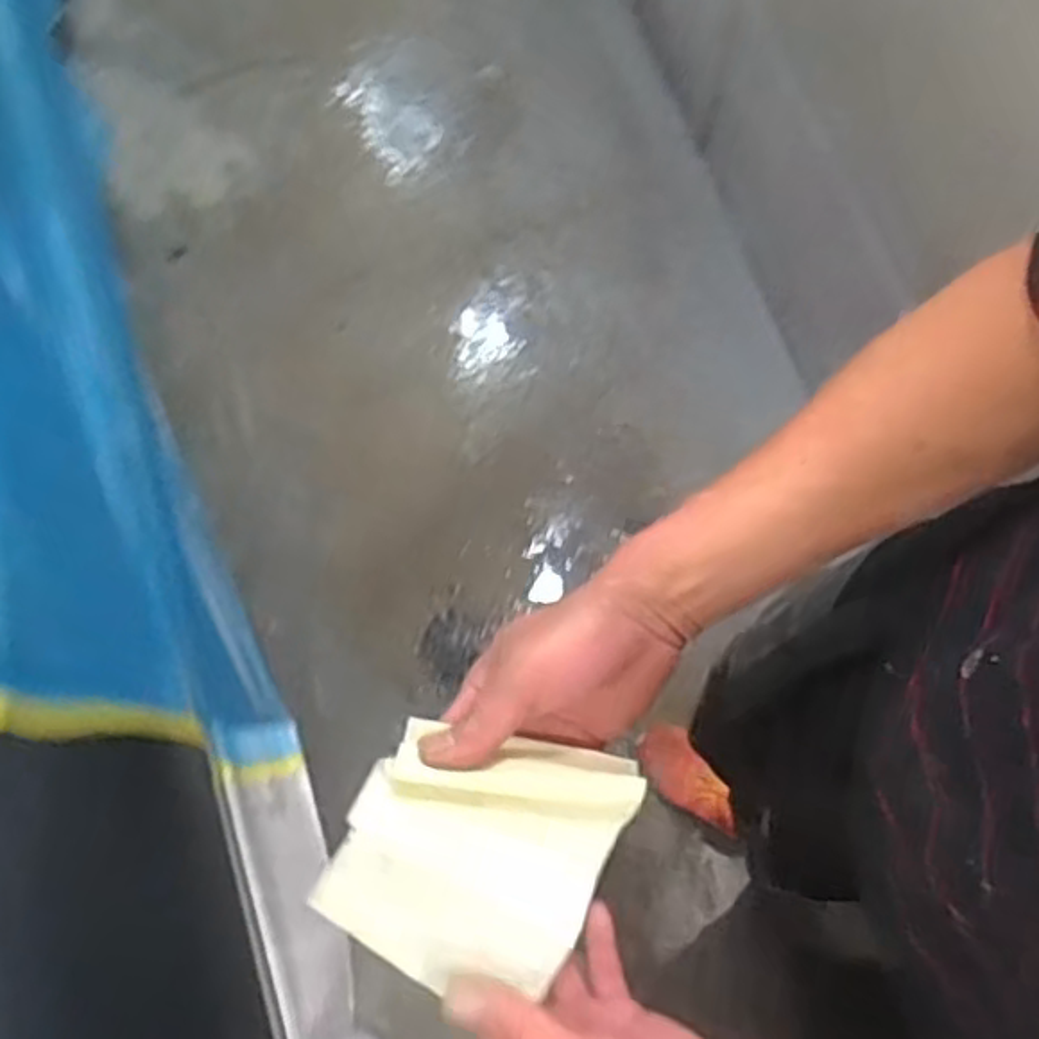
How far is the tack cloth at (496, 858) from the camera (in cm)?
49.3
